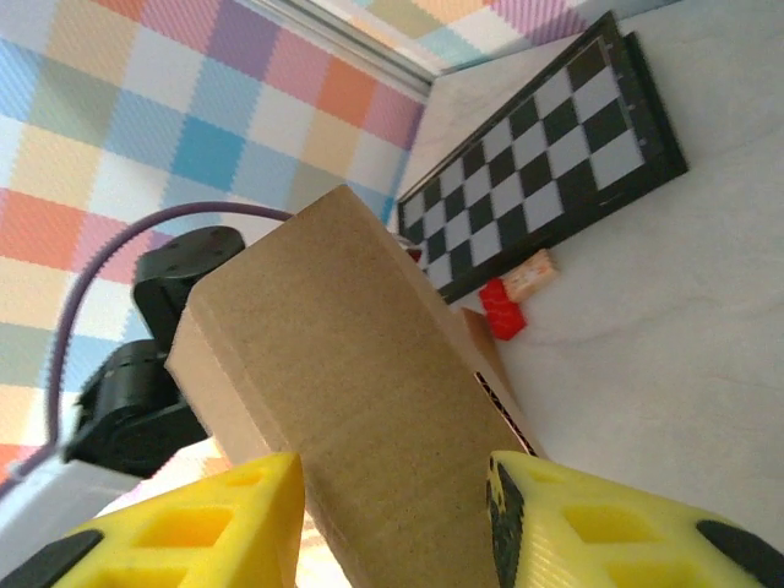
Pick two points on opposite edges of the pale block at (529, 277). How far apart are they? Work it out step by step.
Actual span ≈ 6.0 cm
Edge pixels: (507, 293), (553, 261)
Apparent span = sqrt((553 - 507)^2 + (293 - 261)^2) = 56 px
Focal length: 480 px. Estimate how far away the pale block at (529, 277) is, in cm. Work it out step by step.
Distance = focal length * actual span / apparent span = 480 * 6.0 / 56 = 51.4 cm
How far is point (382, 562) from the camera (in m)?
0.092
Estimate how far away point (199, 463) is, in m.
0.807
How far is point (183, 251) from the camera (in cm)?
28.6
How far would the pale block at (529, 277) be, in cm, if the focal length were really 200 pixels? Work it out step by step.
Distance = focal length * actual span / apparent span = 200 * 6.0 / 56 = 21.4 cm
